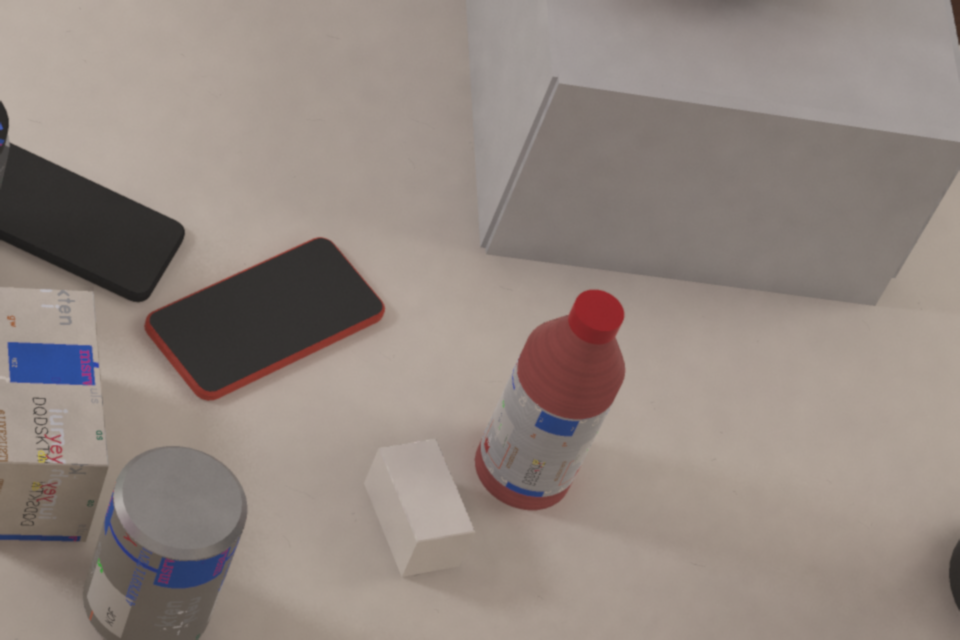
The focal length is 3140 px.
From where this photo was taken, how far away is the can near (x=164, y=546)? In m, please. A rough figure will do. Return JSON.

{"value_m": 1.7}

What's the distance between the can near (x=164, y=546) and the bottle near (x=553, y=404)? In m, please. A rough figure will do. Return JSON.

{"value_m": 0.3}

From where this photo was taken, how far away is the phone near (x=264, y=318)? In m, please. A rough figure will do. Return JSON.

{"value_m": 1.9}

